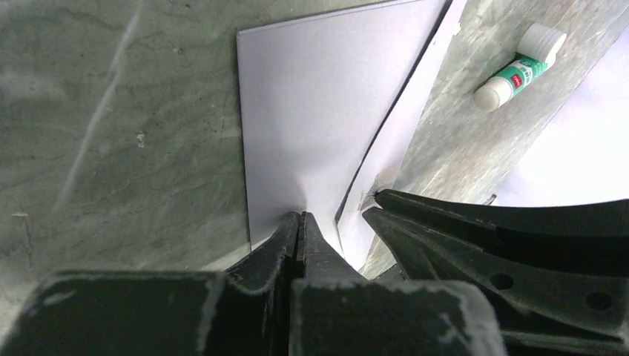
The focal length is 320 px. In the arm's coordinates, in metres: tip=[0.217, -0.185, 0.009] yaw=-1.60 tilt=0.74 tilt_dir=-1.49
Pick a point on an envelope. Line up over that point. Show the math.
Envelope: pixel (311, 111)
Spot straight below the gripper: (294, 212)
Offset right in the image ≈ 0.008 m
Offset up in the image ≈ 0.054 m
Image right, in the arm's axes = (cos(yaw), sin(yaw)) = (cos(-1.60), sin(-1.60)) = (-0.029, -1.000)
Image up, in the arm's axes = (-sin(yaw), cos(yaw)) = (1.000, -0.029)
Move = offset right × image right + offset up × image up = 0.008 × (-0.029, -1.000) + 0.054 × (1.000, -0.029) = (0.054, -0.010) m
Goal = tip + move = (0.217, -0.185) + (0.054, -0.010) = (0.271, -0.195) m
Distance to move = √(0.054² + (-0.010)²) = 0.055 m
Lined up already (within 0.02 m)? 0.055 ≥ 0.02, so no
